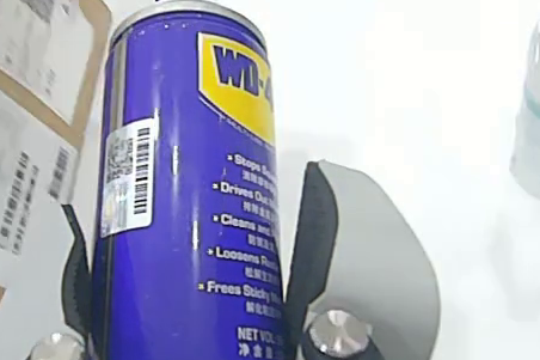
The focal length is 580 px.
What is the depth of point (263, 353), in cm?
10.0
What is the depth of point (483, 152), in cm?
27.9
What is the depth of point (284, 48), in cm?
34.5
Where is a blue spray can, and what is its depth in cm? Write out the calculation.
Pixel: (186, 238)
Endpoints: (98, 210), (277, 201)
Size in the image = √((277 - 98)² + (210 - 201)²) = 179 px
Actual size ≈ 3.5 cm
Distance from the camera = focal length × actual size / size in the image = 580 × 3.5 / 179 = 11.3 cm
